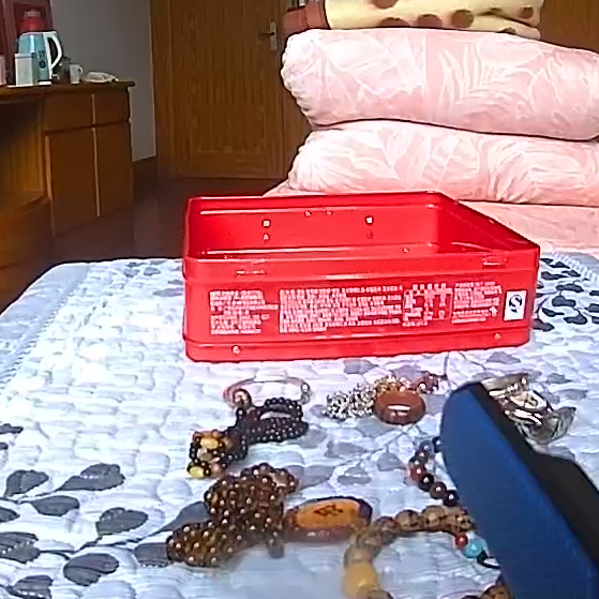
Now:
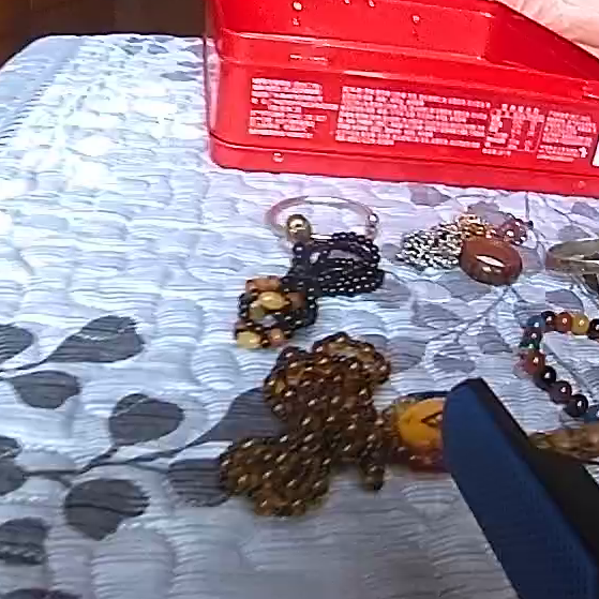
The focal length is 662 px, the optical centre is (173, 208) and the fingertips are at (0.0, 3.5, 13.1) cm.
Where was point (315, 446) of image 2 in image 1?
[230, 527]
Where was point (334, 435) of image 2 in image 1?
[245, 521]
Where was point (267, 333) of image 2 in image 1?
[209, 467]
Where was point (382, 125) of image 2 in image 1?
[315, 317]
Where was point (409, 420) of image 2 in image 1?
[308, 513]
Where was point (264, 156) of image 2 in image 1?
[225, 351]
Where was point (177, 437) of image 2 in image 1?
[141, 530]
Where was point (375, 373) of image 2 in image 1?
[284, 486]
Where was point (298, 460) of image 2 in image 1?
[218, 536]
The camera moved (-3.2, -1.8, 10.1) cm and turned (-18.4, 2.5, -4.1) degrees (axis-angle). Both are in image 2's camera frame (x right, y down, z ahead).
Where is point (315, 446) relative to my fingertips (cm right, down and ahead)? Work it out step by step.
Match in image 1: (230, 527)
Lens distortion: too large to triangulate
Estimated depth ≈ 16.8 cm
Right of the camera ≈ 3.8 cm
Down from the camera ≈ 6.4 cm
From the fingertips = (right, down, depth) - fingertips = (3.8, 6.4, 16.8) - (0.0, 3.5, 13.1) = (3.8, 2.9, 3.7) cm
Between the fingers? no
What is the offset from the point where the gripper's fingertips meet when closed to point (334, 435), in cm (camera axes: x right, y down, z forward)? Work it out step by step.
Match in image 1: (245, 521)
Lens distortion: too large to triangulate
Estimated depth ≈ 17.3 cm
Right of the camera ≈ 4.5 cm
Down from the camera ≈ 6.3 cm
From the fingertips = (right, down, depth) - fingertips = (4.5, 6.3, 17.3) - (0.0, 3.5, 13.1) = (4.5, 2.8, 4.2) cm
Between the fingers? no
